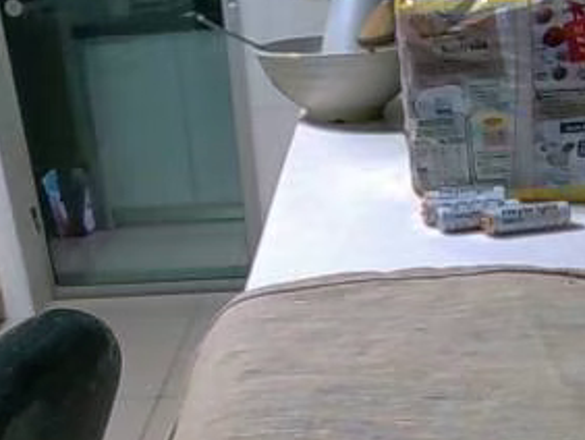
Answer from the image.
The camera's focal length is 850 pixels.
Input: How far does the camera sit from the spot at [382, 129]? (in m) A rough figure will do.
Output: Around 0.70 metres.
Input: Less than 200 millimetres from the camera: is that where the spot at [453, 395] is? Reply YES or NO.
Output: NO.
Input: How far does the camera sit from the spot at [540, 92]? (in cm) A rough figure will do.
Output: Around 46 centimetres.
